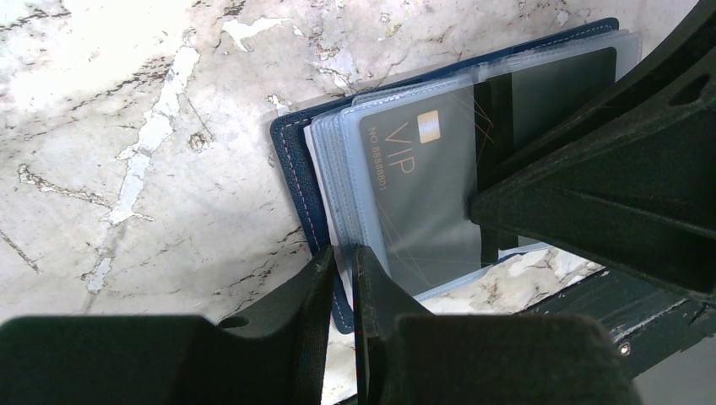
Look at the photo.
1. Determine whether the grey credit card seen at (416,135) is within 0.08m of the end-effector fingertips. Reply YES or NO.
YES
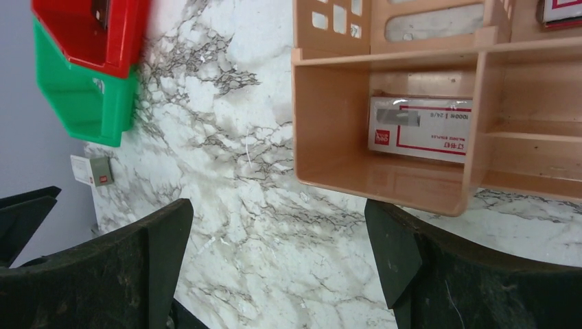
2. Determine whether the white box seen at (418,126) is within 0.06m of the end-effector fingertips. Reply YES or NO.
NO
